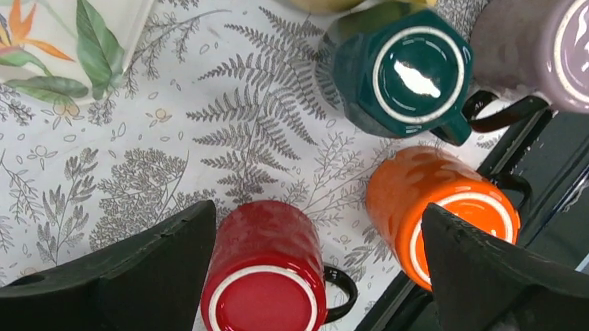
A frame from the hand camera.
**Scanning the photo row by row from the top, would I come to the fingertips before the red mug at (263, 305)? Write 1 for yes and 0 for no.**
1.

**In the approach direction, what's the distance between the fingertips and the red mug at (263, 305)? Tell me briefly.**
Estimated 0.009m.

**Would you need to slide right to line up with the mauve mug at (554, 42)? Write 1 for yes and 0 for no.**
1

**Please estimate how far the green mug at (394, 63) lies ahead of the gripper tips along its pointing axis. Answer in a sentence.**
It's 0.076m.

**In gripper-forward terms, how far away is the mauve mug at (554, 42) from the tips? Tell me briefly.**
Roughly 0.113m ahead of the tips.

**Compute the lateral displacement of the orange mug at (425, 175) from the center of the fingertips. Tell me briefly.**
Around 0.072m to the right.

